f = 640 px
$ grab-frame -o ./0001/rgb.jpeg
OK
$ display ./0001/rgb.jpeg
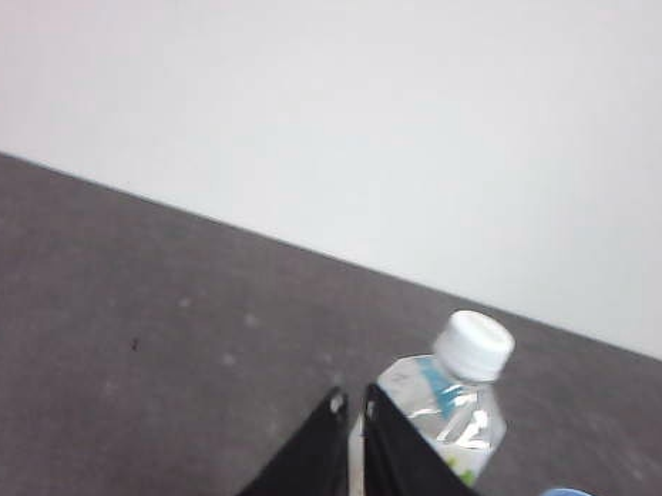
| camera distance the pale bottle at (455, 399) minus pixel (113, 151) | -45 cm. |
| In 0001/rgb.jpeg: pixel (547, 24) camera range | 68 cm. |
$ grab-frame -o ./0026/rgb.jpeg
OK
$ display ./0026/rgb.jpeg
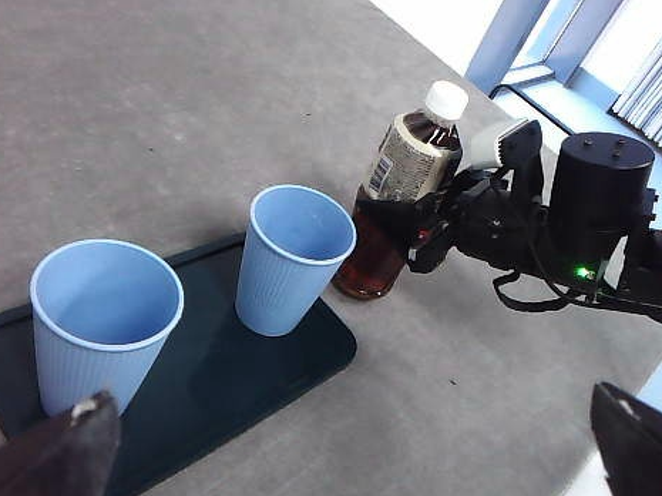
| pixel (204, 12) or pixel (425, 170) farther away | Pixel (204, 12). |
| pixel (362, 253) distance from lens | 58 cm. |
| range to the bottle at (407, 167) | 52 cm. |
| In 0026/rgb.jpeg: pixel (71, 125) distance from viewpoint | 64 cm. |
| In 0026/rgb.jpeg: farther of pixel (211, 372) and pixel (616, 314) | Pixel (616, 314). |
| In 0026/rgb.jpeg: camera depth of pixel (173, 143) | 68 cm. |
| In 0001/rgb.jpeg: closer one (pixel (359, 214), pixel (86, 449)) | Pixel (86, 449). |
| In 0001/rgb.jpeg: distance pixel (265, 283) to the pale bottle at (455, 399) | 44 cm. |
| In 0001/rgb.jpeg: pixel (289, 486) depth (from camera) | 9 cm. |
